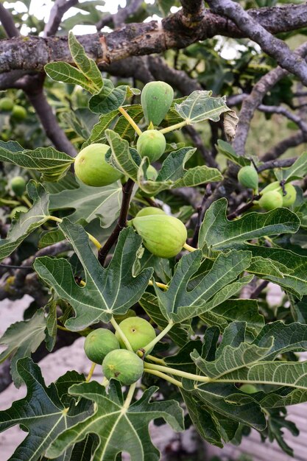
**Question:** is the unripe fig at pixel 161,234 thinner than 0.6 in across
Write 1 for yes and 0 for no.
**Answer:** 0

**Question:** dist the large green leaf at pixel 97,278 to the stem at pixel 119,222? I need it in inches.
**Answer:** around 2.2 in

**Question:** width of the large green leaf at pixel 97,278? I need it in inches.
**Answer:** around 4.0 in

